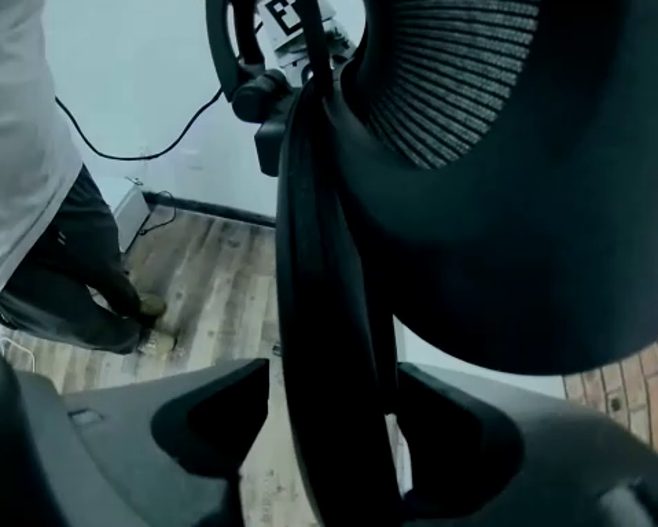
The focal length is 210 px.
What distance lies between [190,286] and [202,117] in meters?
0.823

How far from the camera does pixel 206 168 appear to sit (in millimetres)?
929

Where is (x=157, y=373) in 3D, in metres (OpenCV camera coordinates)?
(-0.783, 0.511, 0.731)

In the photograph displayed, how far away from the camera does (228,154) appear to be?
34.40 inches

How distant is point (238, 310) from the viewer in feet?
3.302

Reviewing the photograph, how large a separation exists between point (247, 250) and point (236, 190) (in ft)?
1.162

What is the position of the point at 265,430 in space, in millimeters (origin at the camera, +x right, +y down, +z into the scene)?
(-283, 747, 770)

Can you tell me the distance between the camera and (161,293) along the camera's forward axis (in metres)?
0.909

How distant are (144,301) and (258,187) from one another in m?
0.820

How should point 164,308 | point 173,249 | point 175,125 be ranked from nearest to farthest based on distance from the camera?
1. point 175,125
2. point 164,308
3. point 173,249

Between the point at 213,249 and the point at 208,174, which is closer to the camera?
the point at 208,174

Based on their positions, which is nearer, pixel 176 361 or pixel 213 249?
pixel 176 361

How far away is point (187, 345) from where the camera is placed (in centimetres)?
84.3

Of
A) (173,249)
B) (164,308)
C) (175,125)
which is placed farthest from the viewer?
(173,249)

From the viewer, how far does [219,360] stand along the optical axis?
863 millimetres

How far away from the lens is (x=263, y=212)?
3.936 ft

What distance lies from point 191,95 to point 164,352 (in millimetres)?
1140

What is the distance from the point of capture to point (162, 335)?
32.22 inches

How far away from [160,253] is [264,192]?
0.698m

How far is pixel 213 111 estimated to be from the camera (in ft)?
2.278

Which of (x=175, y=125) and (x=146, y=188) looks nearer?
(x=175, y=125)

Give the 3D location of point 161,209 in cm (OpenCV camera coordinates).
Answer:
(-108.1, -34.1, 110.5)

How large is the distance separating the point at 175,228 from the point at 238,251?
44.0 centimetres
